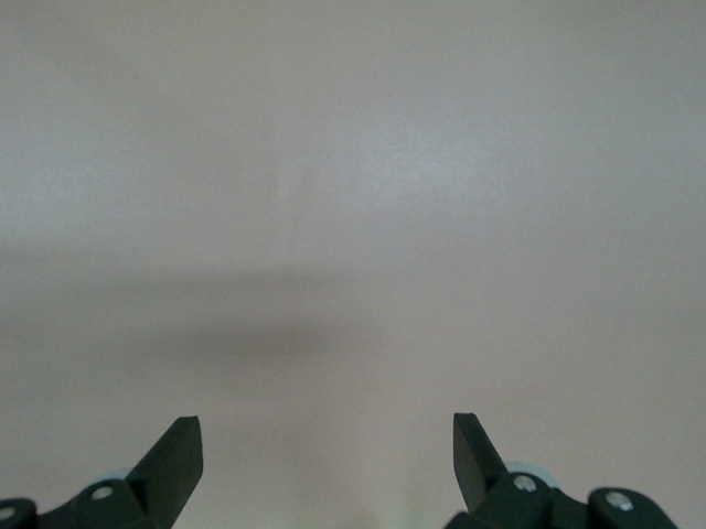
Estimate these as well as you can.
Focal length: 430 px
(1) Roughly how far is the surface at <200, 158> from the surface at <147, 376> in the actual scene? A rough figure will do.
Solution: 34 cm
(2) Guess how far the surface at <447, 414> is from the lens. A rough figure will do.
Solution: 67 cm
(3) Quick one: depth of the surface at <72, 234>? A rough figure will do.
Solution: 62 cm
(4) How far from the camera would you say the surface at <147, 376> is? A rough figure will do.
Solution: 65 cm
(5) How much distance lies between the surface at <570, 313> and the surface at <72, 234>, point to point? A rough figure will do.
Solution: 75 cm
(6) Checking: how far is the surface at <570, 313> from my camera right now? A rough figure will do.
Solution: 65 cm
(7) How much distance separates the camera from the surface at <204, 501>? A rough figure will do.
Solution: 68 cm
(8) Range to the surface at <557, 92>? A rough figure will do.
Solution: 60 cm
